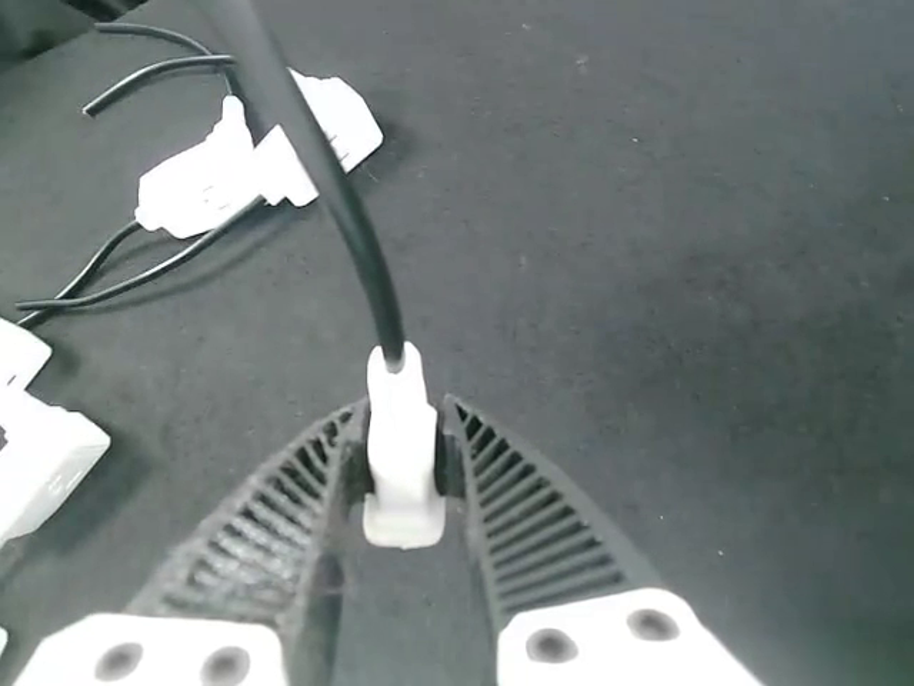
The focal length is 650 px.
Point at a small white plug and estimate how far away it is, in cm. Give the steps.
Position in the image: (399, 459)
Endpoints: (367, 445), (434, 445)
Span in pixels = 434 - 367 = 67 px
Actual span ≈ 1.3 cm
Depth = focal length · actual span / span in pixels = 650 · 1.3 / 67 = 12.6 cm
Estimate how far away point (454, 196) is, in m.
0.261
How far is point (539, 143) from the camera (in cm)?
26.0
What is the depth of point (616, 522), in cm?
20.4
